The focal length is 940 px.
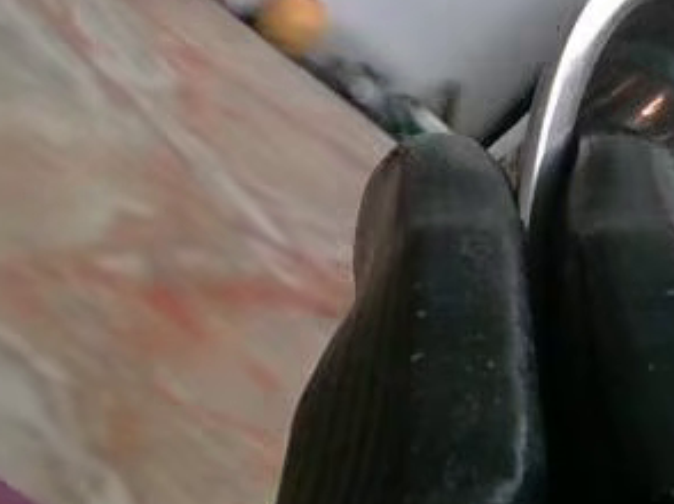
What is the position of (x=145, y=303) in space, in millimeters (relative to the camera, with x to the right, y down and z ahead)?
(-84, 21, 431)

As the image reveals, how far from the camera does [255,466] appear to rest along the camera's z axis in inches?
15.46

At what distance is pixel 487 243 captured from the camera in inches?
2.93

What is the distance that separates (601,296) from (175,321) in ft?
1.240

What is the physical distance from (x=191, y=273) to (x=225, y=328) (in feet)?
0.121

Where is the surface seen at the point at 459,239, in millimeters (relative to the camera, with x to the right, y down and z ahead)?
(10, -1, 74)

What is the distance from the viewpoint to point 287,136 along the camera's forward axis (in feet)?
2.386

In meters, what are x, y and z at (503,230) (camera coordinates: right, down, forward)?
(0.014, -0.002, 0.078)

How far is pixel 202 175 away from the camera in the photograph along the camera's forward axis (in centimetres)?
57.2

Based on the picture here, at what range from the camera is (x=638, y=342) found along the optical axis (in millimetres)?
64

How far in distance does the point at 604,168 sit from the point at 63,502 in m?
0.268

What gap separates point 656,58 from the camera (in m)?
0.152

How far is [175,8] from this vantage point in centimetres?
78.2

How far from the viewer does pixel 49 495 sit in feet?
1.034

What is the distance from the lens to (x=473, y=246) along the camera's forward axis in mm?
73
